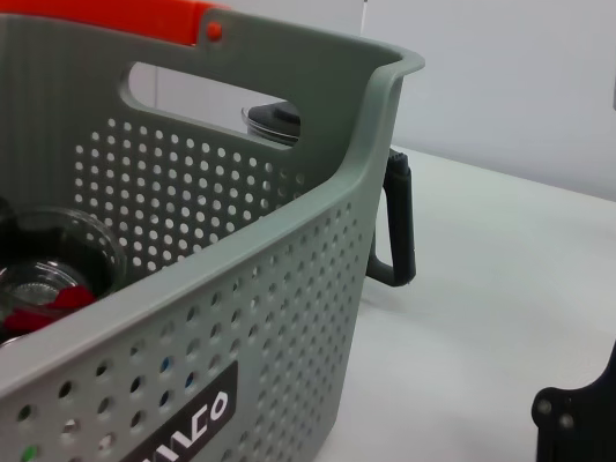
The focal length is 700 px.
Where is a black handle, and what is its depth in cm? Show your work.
Location: (396, 184)
Endpoints: (388, 284), (410, 169)
Span in the image = √((410 - 388)² + (284 - 169)²) = 117 px
Real span ≈ 8.1 cm
Depth = focal length × real span / span in the image = 700 × 8.1 / 117 = 48.5 cm
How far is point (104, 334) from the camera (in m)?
0.142
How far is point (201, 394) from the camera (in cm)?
19.9
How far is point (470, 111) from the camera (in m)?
0.854
